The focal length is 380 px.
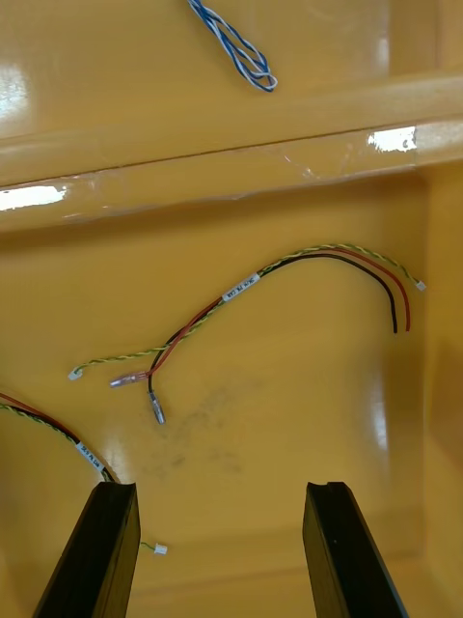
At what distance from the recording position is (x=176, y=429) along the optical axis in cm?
24.0

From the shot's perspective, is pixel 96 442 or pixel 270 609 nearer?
pixel 96 442

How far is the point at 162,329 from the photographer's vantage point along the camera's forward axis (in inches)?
8.69

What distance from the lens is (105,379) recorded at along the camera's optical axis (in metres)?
0.23

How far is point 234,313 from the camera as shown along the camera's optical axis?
0.22 m

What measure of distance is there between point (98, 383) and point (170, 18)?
0.640 feet

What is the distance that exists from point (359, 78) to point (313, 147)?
0.280ft

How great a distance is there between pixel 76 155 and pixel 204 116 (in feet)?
0.15

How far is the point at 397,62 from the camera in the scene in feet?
0.61

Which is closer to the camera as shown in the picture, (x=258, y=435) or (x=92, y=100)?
(x=92, y=100)

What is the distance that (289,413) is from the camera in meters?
0.24

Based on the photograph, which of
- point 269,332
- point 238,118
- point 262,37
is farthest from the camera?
point 269,332

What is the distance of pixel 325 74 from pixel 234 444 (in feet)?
0.71

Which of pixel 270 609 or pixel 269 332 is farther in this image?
pixel 270 609

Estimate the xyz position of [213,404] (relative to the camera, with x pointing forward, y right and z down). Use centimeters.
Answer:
(23.6, -0.6, 5.9)

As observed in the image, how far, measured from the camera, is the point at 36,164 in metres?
0.13

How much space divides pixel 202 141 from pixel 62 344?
14.6 cm

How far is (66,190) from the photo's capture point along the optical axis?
0.14 m

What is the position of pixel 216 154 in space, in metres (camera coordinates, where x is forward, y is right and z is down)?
(0.134, -0.002, -0.054)

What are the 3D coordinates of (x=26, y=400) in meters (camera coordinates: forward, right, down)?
(0.230, -0.120, 0.056)

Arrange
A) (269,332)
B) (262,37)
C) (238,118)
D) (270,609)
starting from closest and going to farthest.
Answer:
(238,118), (262,37), (269,332), (270,609)

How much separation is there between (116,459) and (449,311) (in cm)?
21.8

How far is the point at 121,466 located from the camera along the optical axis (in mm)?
247
